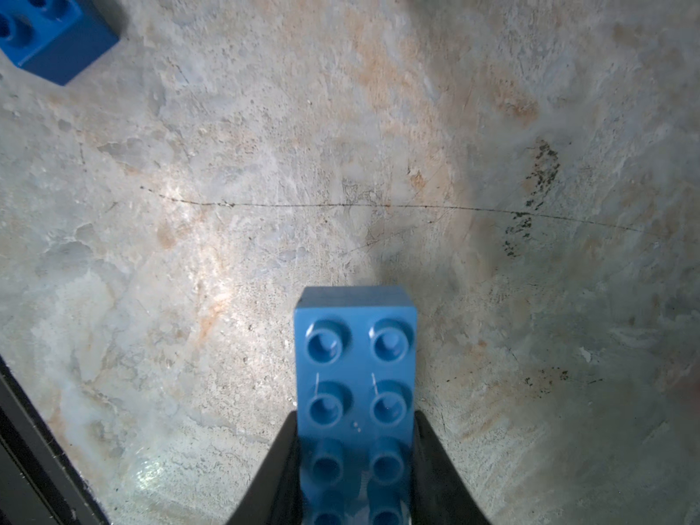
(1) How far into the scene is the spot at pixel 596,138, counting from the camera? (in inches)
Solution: That's 6.1 inches.
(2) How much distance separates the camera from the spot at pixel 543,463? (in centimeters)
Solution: It's about 18.8 centimeters away.
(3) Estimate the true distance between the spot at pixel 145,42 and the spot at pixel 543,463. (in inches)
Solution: Straight line: 11.8 inches.
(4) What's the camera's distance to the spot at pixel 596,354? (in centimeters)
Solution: The spot at pixel 596,354 sits about 17.8 centimeters away.
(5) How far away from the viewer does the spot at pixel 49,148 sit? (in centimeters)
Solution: 12.8 centimeters, roughly.
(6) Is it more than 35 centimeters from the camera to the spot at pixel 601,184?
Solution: no
